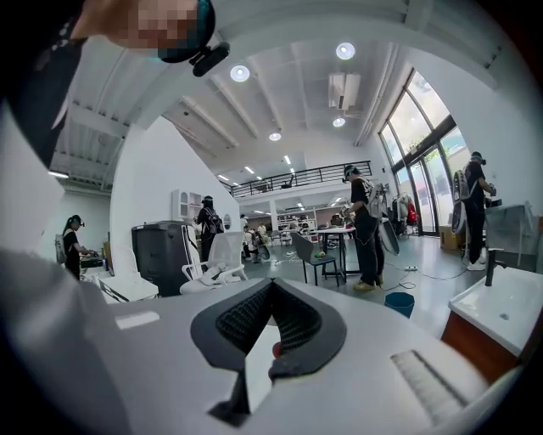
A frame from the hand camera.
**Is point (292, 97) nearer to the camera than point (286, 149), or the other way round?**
point (292, 97)

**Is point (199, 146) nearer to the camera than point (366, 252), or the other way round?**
point (366, 252)

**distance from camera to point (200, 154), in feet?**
22.7 ft

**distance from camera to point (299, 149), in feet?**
20.9 ft

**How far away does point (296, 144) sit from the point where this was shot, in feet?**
20.8 ft

